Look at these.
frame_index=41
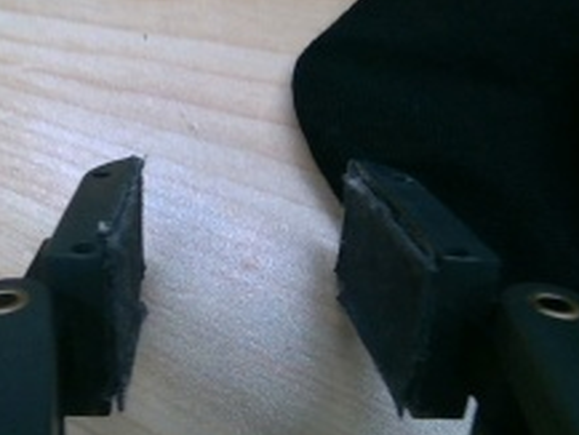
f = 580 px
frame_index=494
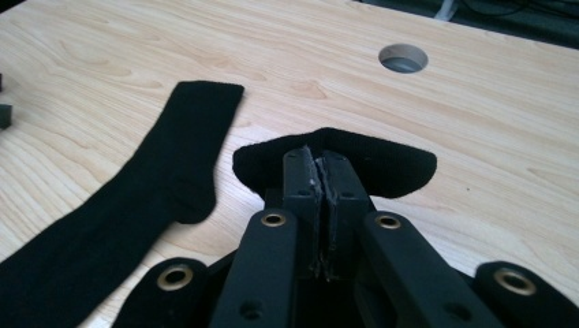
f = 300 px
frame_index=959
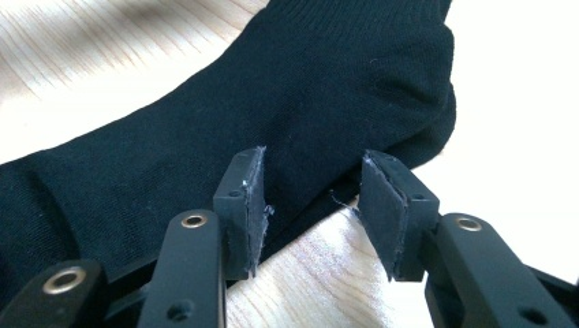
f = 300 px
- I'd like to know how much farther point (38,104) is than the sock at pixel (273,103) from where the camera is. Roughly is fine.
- 22mm.
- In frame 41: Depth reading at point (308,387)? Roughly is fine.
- 103mm.
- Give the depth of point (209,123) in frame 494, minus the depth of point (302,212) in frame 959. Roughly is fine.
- 180mm.
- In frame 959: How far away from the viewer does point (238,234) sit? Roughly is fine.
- 70mm.
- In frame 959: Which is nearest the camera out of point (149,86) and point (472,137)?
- Point (472,137).
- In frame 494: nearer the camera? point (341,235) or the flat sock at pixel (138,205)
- Point (341,235).
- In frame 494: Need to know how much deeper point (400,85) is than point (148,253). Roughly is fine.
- 77mm.
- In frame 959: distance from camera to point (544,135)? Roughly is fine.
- 122mm.
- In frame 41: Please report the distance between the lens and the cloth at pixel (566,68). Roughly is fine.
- 121mm.
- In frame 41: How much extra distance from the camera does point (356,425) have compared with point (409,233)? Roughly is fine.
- 23mm.
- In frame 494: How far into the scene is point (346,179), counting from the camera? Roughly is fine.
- 84mm.
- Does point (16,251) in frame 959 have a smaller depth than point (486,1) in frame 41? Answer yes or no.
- Yes.
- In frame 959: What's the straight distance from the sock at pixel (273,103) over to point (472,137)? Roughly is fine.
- 84mm.
